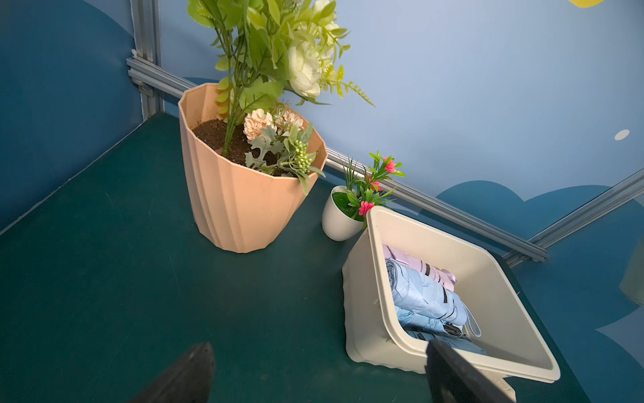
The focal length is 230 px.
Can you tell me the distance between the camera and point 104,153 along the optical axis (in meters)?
0.42

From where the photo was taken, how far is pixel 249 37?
211 millimetres

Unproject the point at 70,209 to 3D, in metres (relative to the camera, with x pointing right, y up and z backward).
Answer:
(-0.336, 0.011, -0.305)

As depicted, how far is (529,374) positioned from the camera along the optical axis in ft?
0.93

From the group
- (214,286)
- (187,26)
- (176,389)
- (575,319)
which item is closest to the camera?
(176,389)

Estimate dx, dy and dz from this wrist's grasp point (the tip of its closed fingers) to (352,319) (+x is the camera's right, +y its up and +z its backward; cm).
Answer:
(5.2, -9.2, -24.1)

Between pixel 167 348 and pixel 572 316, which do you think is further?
pixel 572 316

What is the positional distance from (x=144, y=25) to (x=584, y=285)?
3.727 feet

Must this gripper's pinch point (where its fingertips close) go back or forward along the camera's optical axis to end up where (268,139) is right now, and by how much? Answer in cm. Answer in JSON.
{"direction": "forward", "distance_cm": 17.2}

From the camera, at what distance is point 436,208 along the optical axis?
0.64 m

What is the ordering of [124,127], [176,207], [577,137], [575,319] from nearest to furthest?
[176,207], [124,127], [577,137], [575,319]

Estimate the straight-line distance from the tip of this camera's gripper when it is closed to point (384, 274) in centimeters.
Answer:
19.7

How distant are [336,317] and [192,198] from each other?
27.7 cm

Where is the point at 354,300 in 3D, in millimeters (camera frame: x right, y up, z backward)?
(55, -119, -345)

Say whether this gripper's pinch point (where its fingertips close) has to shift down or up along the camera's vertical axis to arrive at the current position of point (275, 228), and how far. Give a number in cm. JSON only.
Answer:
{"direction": "up", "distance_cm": 3.4}

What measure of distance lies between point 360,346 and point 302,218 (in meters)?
0.25

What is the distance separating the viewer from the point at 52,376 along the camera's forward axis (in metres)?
0.21

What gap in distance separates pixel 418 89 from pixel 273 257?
43.3cm

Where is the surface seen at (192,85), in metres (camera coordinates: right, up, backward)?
(-0.250, 0.245, -0.449)

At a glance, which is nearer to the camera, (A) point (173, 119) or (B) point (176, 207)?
(B) point (176, 207)

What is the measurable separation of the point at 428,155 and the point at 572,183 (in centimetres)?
39.1

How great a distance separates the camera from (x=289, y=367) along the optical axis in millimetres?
300

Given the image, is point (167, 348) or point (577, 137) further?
point (577, 137)

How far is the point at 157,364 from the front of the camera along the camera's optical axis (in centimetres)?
24.8

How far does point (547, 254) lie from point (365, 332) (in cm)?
75.1

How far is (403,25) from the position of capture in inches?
15.82

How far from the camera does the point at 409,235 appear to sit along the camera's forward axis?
0.41 metres
